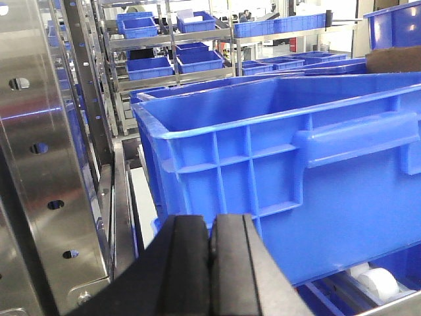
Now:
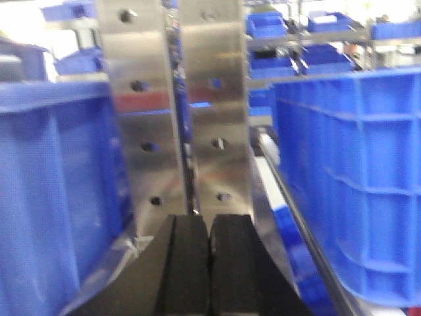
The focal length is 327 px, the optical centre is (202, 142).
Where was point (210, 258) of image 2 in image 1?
on the gripper
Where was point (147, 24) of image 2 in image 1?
out of view
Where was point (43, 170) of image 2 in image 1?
out of view
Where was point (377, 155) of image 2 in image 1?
[196, 196]
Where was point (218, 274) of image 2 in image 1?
on the gripper
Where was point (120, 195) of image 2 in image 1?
out of view
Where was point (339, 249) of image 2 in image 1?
hidden
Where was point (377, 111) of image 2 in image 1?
[191, 161]
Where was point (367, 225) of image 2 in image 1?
hidden
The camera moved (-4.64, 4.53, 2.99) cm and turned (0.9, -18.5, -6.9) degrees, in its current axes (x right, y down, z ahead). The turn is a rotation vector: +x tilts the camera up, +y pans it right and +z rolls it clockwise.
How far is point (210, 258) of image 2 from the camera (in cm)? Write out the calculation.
Same point in image 1: it moves with the camera, so can't triangulate
Depth ~ 8.7 cm
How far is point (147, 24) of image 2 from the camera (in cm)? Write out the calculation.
Same point in image 1: out of view, so can't triangulate
Depth ~ 24.4 cm
